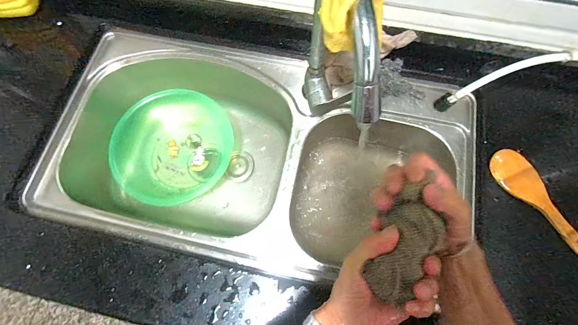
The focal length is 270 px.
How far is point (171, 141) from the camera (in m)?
0.664
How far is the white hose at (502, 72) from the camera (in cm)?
53.0
